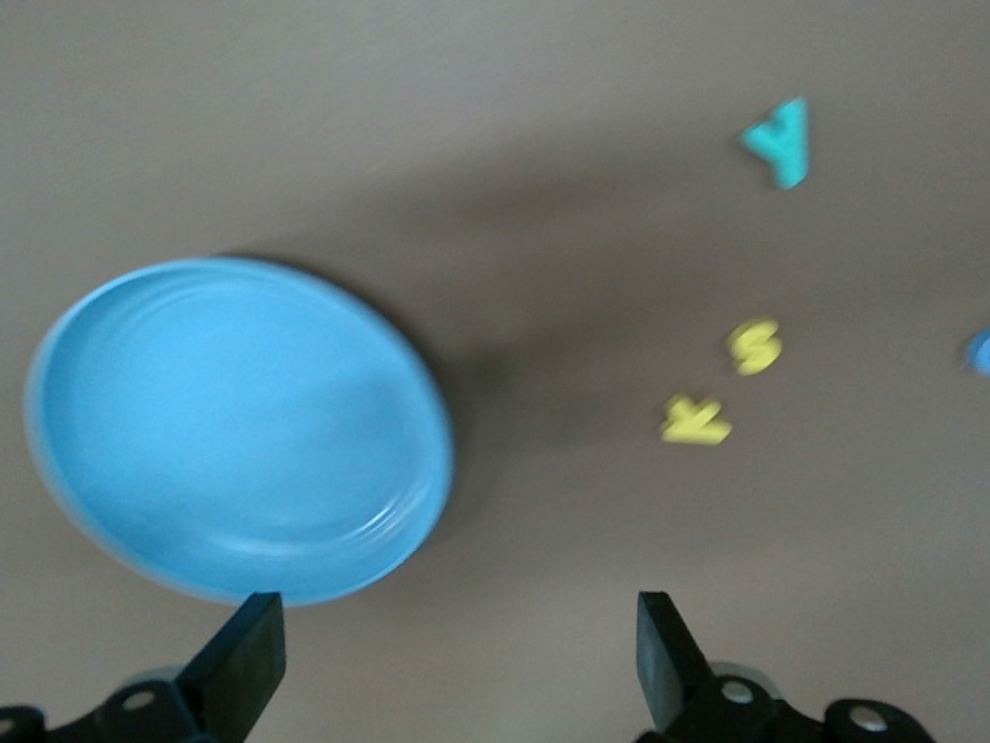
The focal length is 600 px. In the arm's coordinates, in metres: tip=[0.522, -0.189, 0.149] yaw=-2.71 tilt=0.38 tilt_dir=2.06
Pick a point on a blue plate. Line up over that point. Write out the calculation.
Blue plate: at (238, 429)
Where the gripper would land: (471, 360)
Gap right in the image: about -0.122 m
Gap up in the image: about -0.032 m
Image right, in the arm's axes = (cos(yaw), sin(yaw)) = (cos(-2.71), sin(-2.71)) = (-0.908, -0.418)
Image up, in the arm's axes = (-sin(yaw), cos(yaw)) = (0.418, -0.908)
Move = gap right * image right + gap up * image up = -0.122 * (-0.908, -0.418) + (-0.032) * (0.418, -0.908) = (0.097, 0.080) m
Goal = tip + move = (0.522, -0.189) + (0.097, 0.080) = (0.619, -0.109) m
Distance to move = sqrt(0.097^2 + 0.080^2) = 0.126 m
Lined up before moving (within 0.02 m)? 0.126 >= 0.02, so no
